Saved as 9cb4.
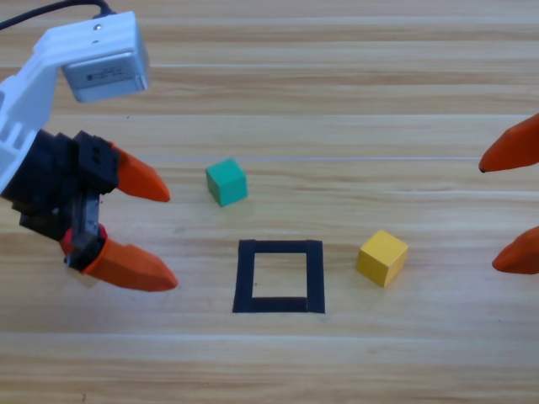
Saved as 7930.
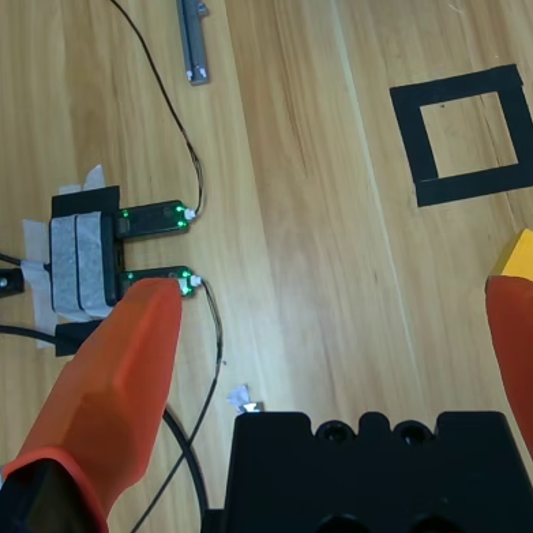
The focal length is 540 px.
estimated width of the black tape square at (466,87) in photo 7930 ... 101 mm.
